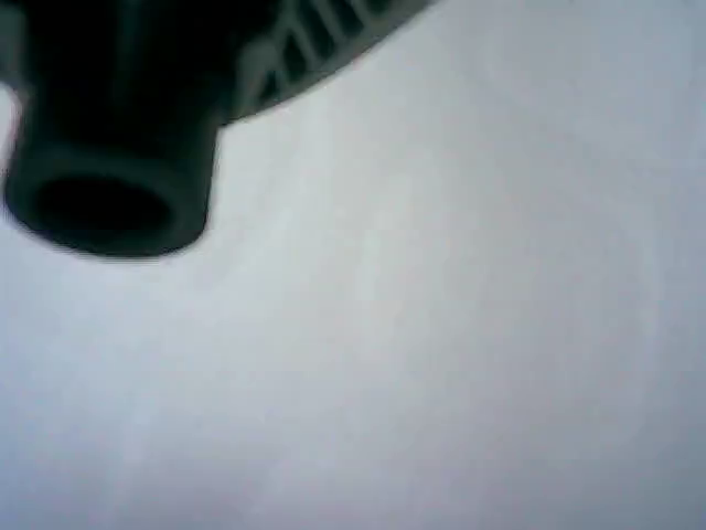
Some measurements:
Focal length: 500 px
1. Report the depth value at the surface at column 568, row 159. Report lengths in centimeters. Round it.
18 cm
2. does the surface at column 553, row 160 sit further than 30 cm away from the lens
nope
